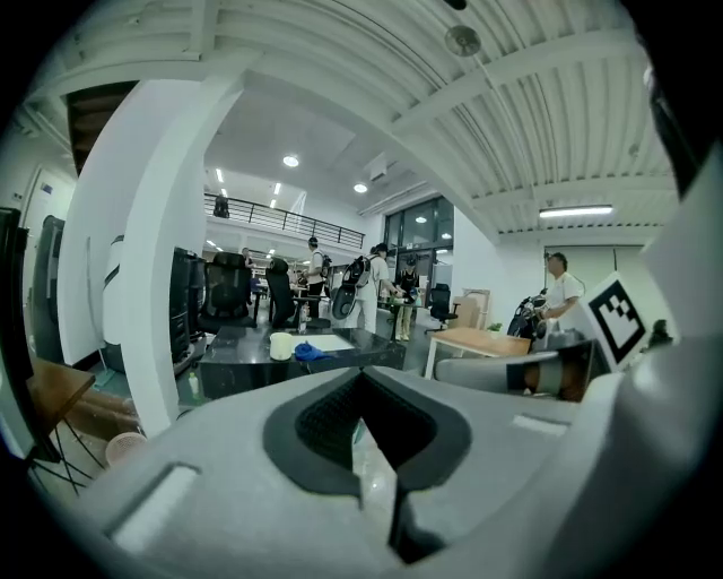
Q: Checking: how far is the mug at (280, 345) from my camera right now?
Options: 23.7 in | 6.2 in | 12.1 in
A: 23.7 in
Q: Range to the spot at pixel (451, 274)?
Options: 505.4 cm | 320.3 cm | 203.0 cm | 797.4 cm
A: 505.4 cm
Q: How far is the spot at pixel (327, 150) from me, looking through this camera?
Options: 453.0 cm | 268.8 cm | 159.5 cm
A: 453.0 cm
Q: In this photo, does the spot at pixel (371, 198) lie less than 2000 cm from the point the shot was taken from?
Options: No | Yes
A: Yes
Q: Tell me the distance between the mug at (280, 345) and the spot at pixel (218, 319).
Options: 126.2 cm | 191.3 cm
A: 126.2 cm
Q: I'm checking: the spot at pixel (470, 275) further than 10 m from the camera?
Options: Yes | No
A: No
